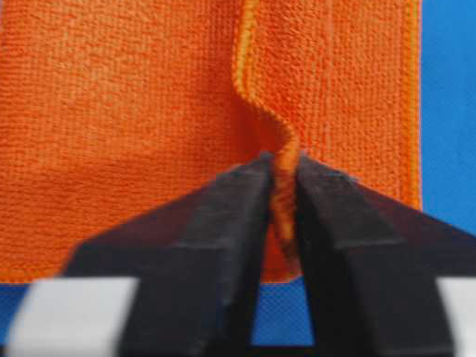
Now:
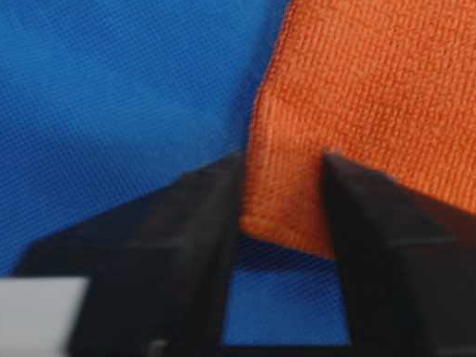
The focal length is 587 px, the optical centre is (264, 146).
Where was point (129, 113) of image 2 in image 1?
out of view
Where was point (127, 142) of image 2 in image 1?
out of view
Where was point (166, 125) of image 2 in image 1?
out of view
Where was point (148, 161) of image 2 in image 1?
out of view
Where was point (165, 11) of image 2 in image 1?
out of view
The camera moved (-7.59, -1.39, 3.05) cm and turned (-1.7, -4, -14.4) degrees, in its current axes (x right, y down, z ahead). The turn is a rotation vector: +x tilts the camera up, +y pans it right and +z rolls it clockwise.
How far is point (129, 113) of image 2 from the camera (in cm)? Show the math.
In image 1: out of view, so can't triangulate
Depth ≈ 16.7 cm
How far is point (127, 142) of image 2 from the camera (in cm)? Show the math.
In image 1: out of view, so can't triangulate
Depth ≈ 16.6 cm
